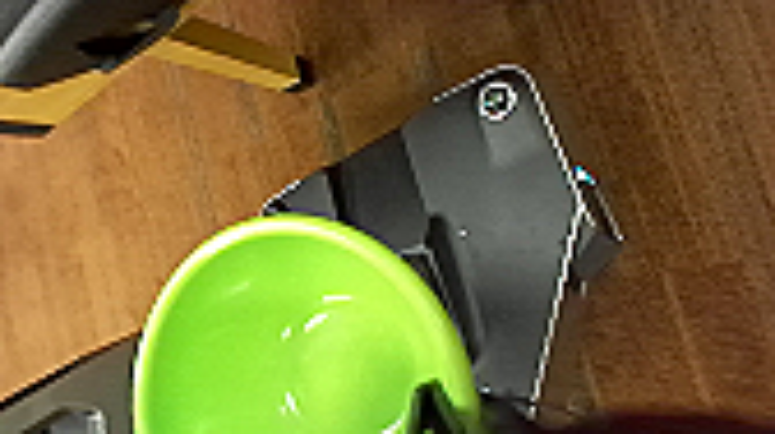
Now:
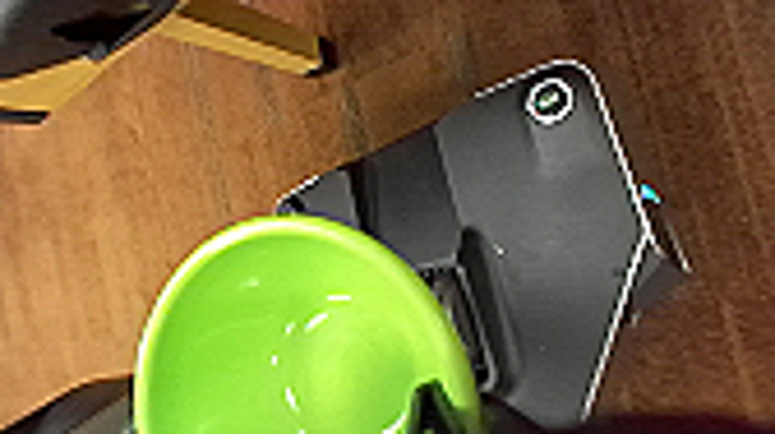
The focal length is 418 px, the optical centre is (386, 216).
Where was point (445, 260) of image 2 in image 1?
[415, 245]
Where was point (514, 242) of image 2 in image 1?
[474, 224]
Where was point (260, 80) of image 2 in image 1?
[243, 98]
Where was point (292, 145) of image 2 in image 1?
[274, 157]
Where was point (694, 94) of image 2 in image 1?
[625, 94]
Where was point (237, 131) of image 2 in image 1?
[222, 147]
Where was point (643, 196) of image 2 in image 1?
[578, 178]
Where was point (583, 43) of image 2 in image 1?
[530, 54]
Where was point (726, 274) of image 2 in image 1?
[665, 250]
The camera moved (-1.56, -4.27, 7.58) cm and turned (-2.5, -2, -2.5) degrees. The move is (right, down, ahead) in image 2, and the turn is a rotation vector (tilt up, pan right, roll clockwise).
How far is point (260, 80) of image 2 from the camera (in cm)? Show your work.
Same point in image 1: (243, 98)
Lens distortion: small
Corrected for the turn = (243, 98) rotated by (2.5, 2, 2.5) degrees = (263, 74)
Shift in y = 74 - 80 = -6 px, too small to triangulate
Estimated depth ≈ 124.1 cm
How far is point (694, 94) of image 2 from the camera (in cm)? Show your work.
Same point in image 1: (625, 94)
Lens distortion: small
Corrected for the turn = (625, 94) rotated by (2.5, 2, 2.5) degrees = (654, 82)
Shift in x = 654 - 694 = -40 px
Pixels from centre = 654 - 386 = 268 px
Depth = (focal length · move right - pixels from centre · move ahead) / shift = (418 · (-1.56) - 268 · 7.58) / (-40) = (-652.08 - 2031.44) / (-40) = -2683.52 / (-40) = 67.1 cm
